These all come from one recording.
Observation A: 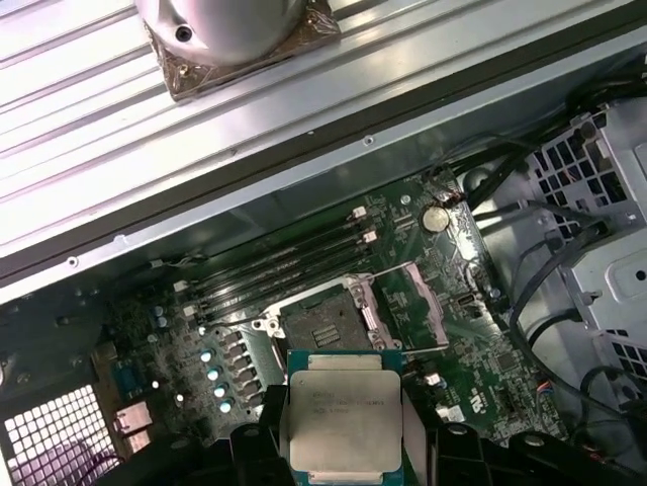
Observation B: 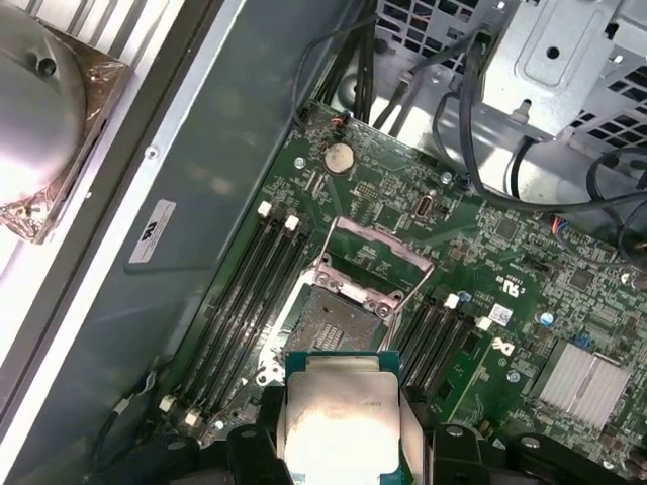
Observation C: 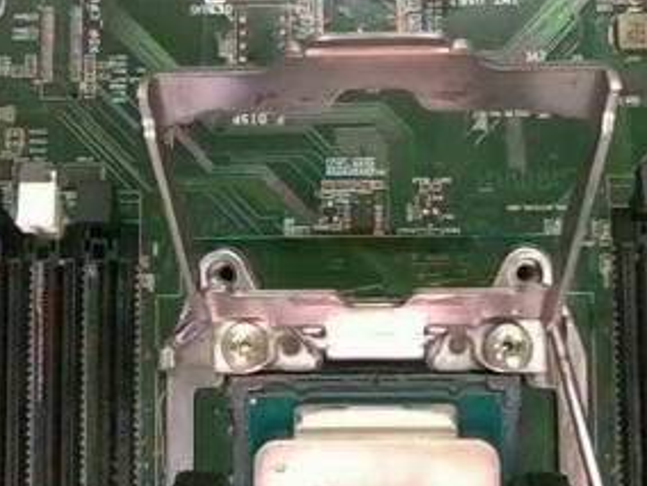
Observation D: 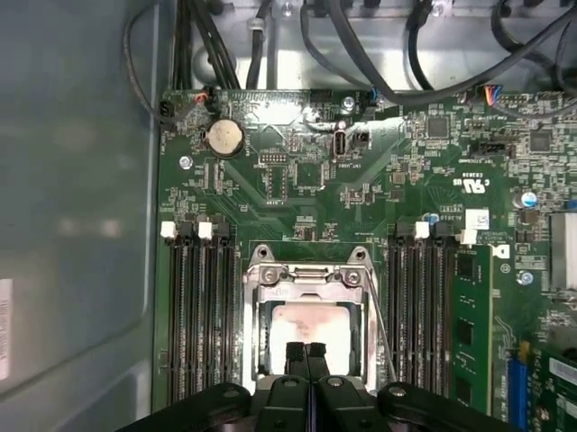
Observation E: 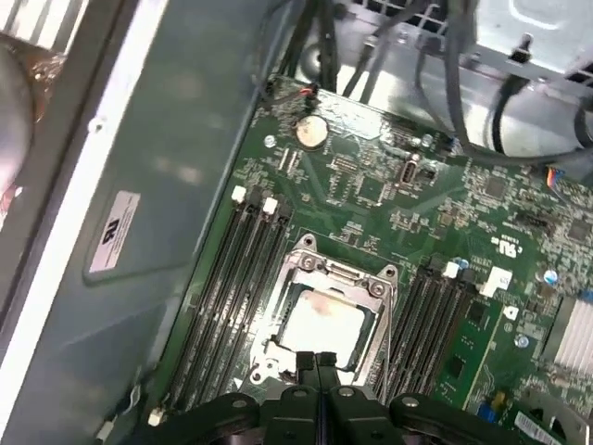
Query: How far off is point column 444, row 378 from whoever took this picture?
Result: 219mm
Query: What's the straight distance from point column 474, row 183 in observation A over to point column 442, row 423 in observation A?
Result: 256mm
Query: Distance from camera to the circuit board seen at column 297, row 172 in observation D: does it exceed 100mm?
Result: Yes
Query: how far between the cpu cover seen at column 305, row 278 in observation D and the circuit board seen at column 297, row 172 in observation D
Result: 61mm
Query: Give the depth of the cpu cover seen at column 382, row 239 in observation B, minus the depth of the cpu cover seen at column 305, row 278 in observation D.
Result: 73mm
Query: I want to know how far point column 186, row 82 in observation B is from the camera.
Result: 133mm
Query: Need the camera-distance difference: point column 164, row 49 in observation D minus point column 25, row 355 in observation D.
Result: 104mm
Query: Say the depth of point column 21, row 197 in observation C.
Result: 151mm
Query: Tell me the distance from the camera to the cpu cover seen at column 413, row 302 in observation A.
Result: 313mm
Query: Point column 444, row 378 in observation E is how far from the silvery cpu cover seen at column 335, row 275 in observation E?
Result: 89mm
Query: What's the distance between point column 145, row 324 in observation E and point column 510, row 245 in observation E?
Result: 225mm
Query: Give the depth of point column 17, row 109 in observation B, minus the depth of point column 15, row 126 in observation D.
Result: 150mm
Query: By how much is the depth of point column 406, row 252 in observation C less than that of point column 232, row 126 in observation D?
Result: 36mm
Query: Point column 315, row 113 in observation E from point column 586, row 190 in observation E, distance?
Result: 179mm
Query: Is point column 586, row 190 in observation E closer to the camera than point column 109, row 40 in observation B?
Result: Yes
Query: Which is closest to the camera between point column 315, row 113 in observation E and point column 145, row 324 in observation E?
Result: Point column 145, row 324 in observation E
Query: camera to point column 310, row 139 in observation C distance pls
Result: 168mm
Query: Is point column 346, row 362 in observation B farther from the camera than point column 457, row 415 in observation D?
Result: Yes
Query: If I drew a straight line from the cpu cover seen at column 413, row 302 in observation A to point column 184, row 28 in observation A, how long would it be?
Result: 286mm
